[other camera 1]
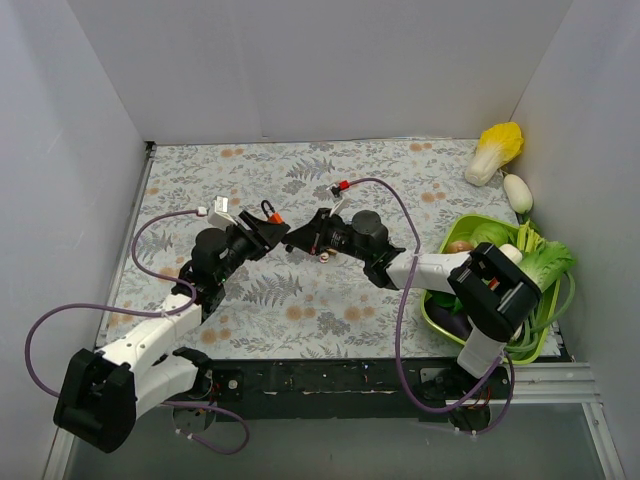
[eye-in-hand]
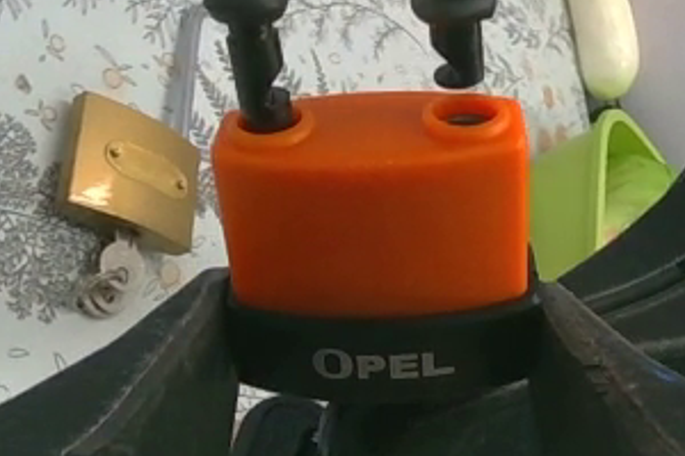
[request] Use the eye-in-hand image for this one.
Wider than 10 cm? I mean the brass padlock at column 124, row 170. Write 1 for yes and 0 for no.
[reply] 0
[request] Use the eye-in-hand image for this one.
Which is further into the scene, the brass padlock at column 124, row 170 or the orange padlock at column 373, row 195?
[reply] brass padlock
